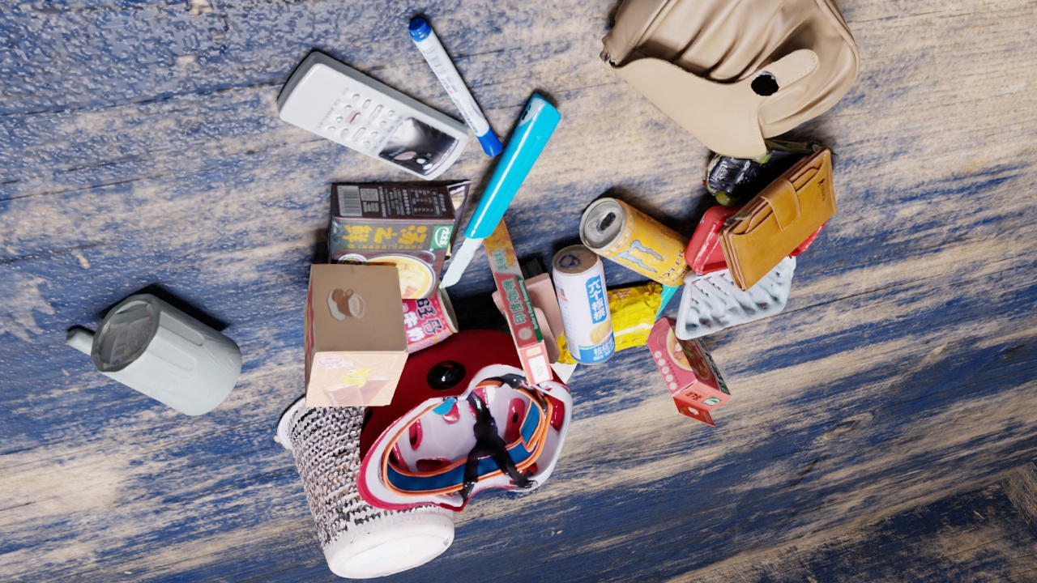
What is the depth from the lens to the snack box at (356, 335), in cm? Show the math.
Edge pixels: (355, 264), (355, 406)
Physical size across the view: about 12.6 cm
Size in pixels = 406 - 264 = 142 px
Focal length: about 740 px
Depth = focal length * physical size / size in pixels = 740 * 12.6 / 142 = 65.7 cm
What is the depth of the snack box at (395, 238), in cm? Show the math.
Edge pixels: (328, 237), (456, 237)
Physical size across the view: about 11.7 cm
Size in pixels = 456 - 328 = 128 px
Depth = focal length * physical size / size in pixels = 740 * 11.7 / 128 = 67.6 cm
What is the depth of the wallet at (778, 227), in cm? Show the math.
Edge pixels: (726, 264), (832, 175)
Physical size across the view: about 13.7 cm
Size in pixels = sqrt((832 - 726)^2 + (264 - 175)^2) = 138 px
Depth = focal length * physical size / size in pixels = 740 * 13.7 / 138 = 73.5 cm
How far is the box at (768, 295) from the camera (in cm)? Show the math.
Edge pixels: (694, 231), (821, 231)
Physical size across the view: about 14.1 cm
Size in pixels = 821 - 694 = 127 px
Depth = focal length * physical size / size in pixels = 740 * 14.1 / 127 = 82.2 cm
